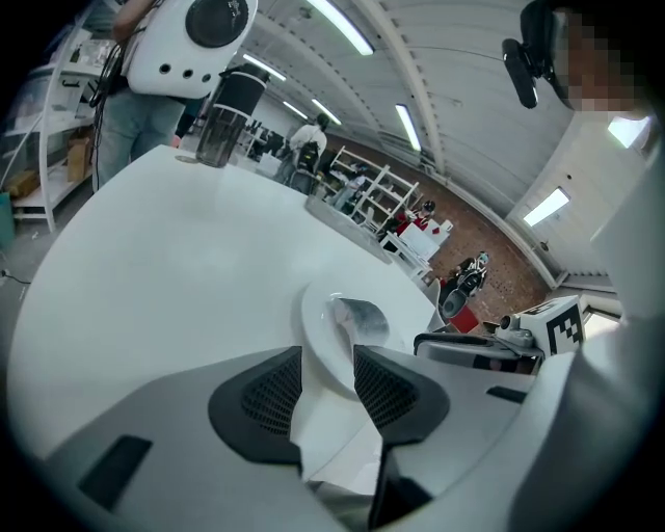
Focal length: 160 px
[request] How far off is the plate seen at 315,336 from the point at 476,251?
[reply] 14.0 feet
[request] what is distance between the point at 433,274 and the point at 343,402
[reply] 13.5 feet
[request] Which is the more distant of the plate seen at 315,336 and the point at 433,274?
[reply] the point at 433,274
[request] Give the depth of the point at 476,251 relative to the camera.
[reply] 9.2 feet
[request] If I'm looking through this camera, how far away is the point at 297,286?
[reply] 0.6 feet
